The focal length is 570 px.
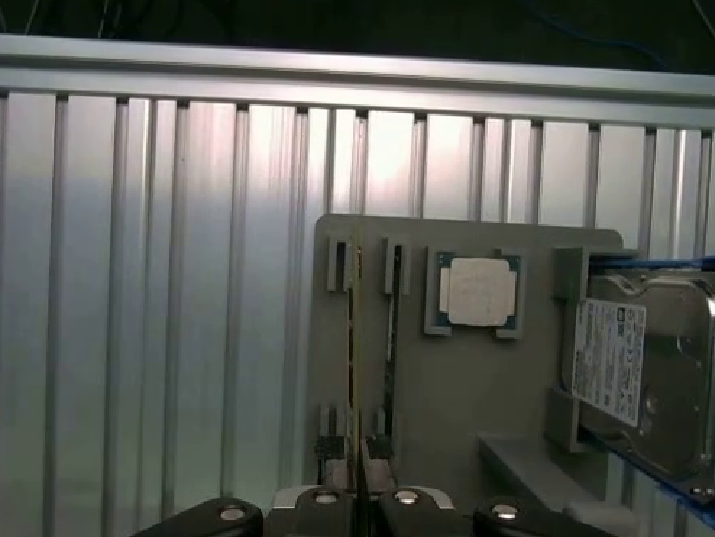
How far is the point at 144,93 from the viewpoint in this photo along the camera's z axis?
14.71 inches

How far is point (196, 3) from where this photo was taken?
3.774ft

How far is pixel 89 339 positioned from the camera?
371 mm

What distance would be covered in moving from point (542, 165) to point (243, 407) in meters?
0.26

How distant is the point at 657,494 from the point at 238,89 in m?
0.40

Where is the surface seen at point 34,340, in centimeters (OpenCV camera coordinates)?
(-21.6, 4.9, 36.8)

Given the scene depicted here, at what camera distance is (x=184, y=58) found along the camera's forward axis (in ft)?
1.23

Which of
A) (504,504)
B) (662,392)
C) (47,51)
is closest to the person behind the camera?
(504,504)

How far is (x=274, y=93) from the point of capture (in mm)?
381

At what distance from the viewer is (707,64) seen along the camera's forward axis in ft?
4.21

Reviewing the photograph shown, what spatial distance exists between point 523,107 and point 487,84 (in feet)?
0.10

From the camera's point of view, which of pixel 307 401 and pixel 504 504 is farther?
pixel 307 401

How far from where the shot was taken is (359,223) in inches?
14.82

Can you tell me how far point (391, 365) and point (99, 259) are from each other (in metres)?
0.20

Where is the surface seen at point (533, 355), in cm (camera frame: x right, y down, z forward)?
(11.7, 5.8, 38.5)

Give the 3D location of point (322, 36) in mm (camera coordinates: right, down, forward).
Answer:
(-73, -471, 1162)

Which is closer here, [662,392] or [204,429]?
[662,392]

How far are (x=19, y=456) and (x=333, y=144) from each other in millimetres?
298

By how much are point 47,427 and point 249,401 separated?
13.7cm

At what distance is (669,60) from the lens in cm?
127.0

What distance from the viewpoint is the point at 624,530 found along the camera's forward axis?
9.82 inches

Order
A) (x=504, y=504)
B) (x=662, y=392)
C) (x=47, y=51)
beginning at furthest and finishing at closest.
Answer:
(x=47, y=51) > (x=662, y=392) > (x=504, y=504)
